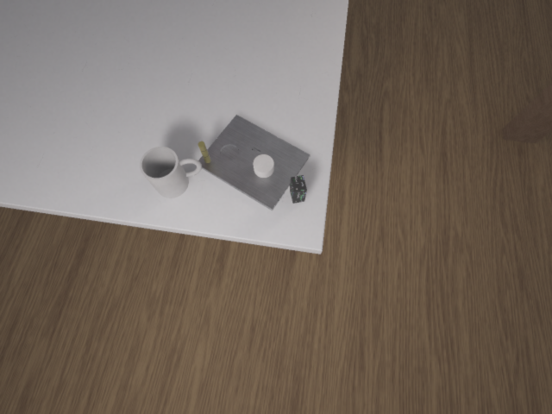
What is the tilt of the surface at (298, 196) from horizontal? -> 90°
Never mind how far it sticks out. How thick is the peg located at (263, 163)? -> 0.042 m
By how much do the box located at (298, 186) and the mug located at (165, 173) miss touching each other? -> 0.180 m
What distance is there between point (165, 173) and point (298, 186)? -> 0.287 m
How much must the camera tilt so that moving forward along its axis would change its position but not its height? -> 69°
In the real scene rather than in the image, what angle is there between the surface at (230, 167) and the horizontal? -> 0°
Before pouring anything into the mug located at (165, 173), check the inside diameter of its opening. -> 0.063 m
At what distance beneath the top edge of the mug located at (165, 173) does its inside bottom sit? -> 0.079 m
